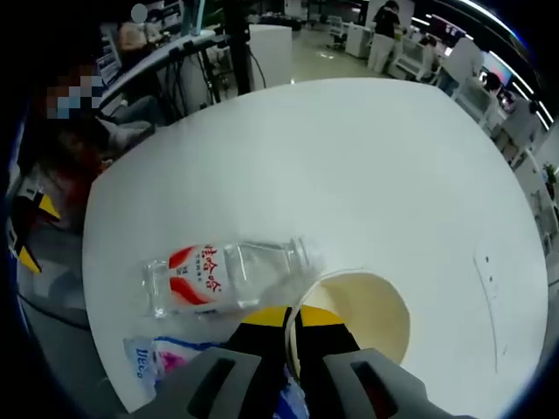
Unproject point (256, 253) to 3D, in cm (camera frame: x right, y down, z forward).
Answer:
(-3.1, 3.4, 17.2)

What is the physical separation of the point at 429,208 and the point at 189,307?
279mm

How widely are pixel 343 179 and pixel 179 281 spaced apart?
0.195m

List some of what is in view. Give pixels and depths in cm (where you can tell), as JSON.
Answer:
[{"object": "clear plastic bottle", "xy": [223, 275]}, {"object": "white bench", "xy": [349, 175], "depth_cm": 21.1}, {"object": "paper cup", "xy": [368, 316], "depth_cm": 10.3}]

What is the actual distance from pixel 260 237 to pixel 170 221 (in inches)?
4.48

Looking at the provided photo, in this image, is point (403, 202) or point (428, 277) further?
point (403, 202)

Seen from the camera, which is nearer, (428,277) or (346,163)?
(428,277)

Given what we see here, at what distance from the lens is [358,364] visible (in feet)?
0.155

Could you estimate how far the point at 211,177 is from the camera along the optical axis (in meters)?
0.212

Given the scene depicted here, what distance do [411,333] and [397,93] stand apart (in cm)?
50.2

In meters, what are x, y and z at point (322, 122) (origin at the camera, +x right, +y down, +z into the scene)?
(0.053, -0.147, 0.255)

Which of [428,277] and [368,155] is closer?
[428,277]

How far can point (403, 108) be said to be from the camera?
0.972ft

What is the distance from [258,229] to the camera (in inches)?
7.20

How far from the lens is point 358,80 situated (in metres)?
0.344

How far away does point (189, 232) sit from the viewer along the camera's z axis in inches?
7.14

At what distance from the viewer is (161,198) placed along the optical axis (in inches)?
7.94

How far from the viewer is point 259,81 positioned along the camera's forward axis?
133.9cm
